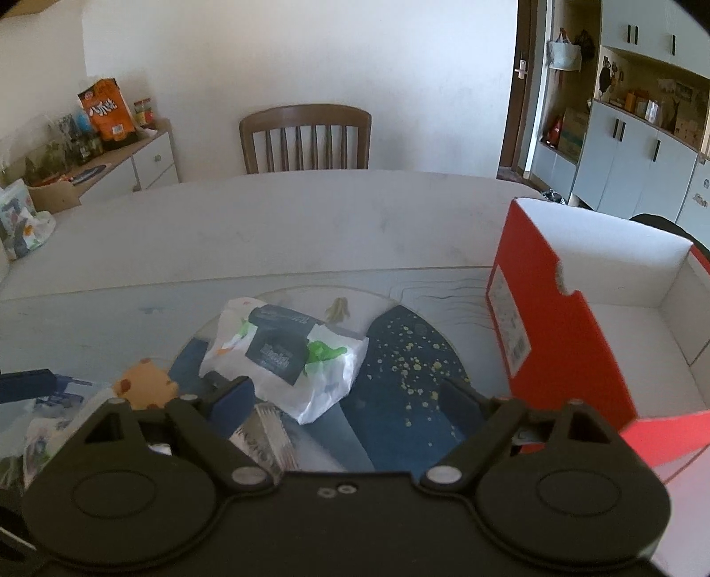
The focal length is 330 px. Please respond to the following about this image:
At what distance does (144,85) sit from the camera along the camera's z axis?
848 millimetres

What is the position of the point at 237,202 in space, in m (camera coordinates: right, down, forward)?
(-0.171, -0.157, 0.476)

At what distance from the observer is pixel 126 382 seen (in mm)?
183

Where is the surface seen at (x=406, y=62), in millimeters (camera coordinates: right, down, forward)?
(203, -838, 915)

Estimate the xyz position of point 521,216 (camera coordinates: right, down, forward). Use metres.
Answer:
(0.138, -0.070, 0.232)

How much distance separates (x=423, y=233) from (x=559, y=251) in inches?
6.99

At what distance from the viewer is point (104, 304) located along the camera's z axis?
0.311 m

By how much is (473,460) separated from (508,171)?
3.304 m

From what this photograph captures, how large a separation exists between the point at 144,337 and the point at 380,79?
1.110m

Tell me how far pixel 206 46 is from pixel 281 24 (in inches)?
10.61

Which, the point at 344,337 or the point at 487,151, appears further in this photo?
the point at 487,151

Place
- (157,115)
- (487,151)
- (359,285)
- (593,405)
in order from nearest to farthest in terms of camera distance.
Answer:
1. (593,405)
2. (359,285)
3. (157,115)
4. (487,151)

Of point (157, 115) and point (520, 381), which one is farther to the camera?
point (157, 115)

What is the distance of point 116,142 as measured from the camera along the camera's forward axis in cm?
79.8

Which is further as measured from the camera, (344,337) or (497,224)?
(497,224)

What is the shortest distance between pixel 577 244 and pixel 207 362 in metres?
0.348

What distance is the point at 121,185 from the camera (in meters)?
0.730

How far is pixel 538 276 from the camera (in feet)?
0.677

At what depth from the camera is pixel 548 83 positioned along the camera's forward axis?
200.2cm

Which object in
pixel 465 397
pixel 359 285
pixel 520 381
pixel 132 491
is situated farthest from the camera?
pixel 359 285

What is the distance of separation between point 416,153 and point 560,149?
1.884 m

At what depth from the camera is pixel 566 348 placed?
16.4 centimetres

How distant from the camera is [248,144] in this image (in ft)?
3.357
